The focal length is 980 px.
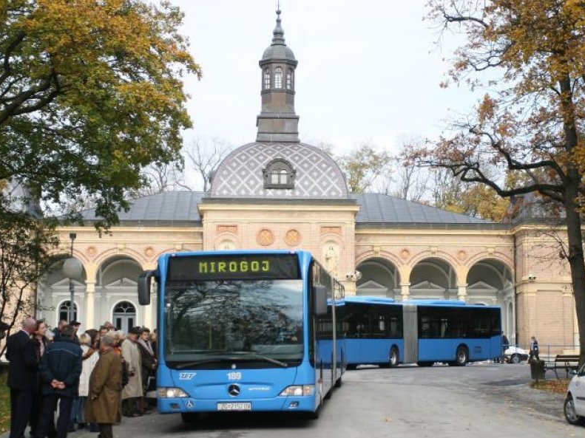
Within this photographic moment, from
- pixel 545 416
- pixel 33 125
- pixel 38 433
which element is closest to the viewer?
pixel 38 433

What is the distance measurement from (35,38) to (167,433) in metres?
8.16

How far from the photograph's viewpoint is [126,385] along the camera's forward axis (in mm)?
16961

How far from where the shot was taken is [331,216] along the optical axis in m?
54.1

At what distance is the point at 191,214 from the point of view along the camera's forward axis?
5739cm

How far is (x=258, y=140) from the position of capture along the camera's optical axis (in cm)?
5771

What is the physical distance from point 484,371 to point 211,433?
816 inches

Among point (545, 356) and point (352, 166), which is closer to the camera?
point (545, 356)

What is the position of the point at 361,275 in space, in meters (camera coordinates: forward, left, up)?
(58.23, -4.08, -3.33)

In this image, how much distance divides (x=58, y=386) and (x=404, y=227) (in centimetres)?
4472

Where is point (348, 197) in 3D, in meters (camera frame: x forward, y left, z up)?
(54.35, -3.11, 1.19)

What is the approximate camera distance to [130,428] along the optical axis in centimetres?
1535

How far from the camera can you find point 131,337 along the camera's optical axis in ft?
56.4

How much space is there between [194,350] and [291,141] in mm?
43671

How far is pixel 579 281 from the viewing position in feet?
81.0

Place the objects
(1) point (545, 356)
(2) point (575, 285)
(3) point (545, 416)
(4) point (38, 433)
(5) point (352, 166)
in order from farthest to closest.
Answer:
(5) point (352, 166), (1) point (545, 356), (2) point (575, 285), (3) point (545, 416), (4) point (38, 433)

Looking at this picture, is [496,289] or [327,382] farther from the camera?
[496,289]

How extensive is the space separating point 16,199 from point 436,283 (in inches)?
1484

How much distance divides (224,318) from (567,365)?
15.9m

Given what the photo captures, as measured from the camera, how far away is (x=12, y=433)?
12397mm

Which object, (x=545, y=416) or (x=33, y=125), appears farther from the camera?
(x=33, y=125)

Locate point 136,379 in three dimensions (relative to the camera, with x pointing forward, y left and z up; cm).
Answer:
(1702, 271, -278)

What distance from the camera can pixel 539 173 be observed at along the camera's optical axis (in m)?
37.5
